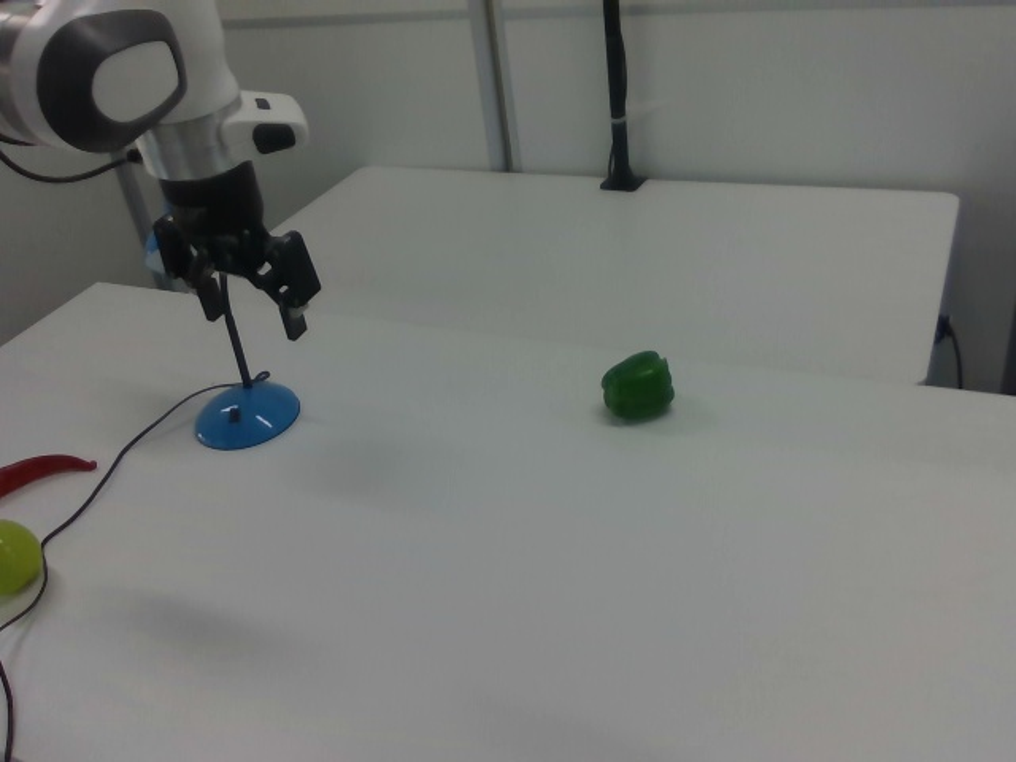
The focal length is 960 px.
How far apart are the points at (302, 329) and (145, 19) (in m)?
0.292
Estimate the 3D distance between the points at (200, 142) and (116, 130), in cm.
9.1
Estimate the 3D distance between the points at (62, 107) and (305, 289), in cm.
25.5
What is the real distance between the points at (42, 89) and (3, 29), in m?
0.055
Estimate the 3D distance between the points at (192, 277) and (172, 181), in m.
0.111
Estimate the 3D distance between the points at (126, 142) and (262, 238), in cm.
16.2
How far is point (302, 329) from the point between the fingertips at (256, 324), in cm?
5.8
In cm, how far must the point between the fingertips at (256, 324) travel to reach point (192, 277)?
7.0
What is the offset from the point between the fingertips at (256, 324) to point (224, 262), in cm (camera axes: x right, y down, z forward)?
-1.3, -5.0, -5.5
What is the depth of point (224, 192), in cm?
76.6
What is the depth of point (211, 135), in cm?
73.1
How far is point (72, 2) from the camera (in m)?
0.623
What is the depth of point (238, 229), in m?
0.789
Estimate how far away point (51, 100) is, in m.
0.613
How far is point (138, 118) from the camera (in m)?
0.651
